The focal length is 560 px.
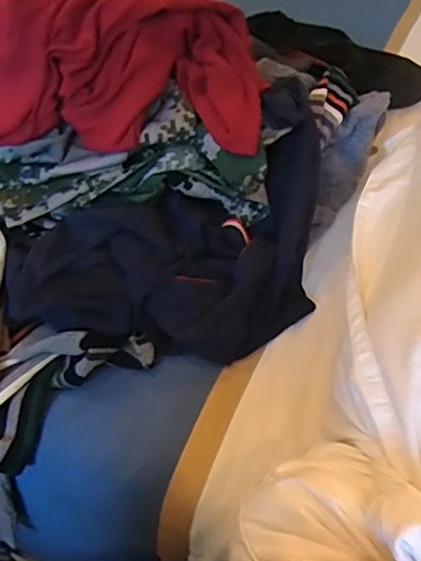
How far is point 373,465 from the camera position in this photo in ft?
1.067

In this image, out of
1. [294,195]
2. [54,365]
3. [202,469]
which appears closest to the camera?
[202,469]

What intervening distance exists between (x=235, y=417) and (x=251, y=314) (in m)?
0.102

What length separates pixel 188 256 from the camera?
1.767ft

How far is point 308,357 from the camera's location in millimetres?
537

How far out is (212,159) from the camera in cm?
56.0

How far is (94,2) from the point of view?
1.737 feet

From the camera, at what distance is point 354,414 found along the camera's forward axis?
354 mm

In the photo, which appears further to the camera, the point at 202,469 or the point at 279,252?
the point at 279,252

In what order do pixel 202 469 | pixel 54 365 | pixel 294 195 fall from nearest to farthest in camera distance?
pixel 202 469 → pixel 54 365 → pixel 294 195

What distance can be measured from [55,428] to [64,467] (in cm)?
3.9

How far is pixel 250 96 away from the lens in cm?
55.9

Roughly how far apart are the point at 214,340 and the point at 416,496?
27.4 cm

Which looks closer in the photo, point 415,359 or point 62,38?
point 415,359

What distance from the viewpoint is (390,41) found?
3.508 ft

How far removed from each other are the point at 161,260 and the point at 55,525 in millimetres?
315

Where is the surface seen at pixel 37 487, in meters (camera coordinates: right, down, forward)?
(-0.172, 0.206, 0.555)

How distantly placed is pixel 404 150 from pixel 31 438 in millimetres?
483

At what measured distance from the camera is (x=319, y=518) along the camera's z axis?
29.3 cm

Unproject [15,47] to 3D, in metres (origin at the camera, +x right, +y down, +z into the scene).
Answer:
(-0.184, -0.220, 0.538)

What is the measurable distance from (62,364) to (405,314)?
1.048 ft

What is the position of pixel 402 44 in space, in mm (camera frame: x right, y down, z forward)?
(361, -443, 1062)

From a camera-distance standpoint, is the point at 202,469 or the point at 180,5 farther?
the point at 180,5
